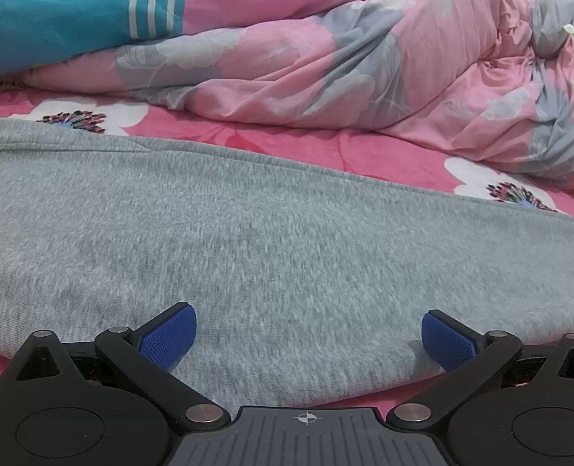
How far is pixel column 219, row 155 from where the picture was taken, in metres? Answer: 0.288 m
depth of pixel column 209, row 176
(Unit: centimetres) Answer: 27.2 cm
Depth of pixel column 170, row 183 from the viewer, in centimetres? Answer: 25.8 cm
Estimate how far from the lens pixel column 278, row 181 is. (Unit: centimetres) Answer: 28.0 cm
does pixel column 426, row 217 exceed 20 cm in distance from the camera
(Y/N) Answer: Y
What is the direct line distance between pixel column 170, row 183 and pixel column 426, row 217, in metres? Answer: 0.207 m
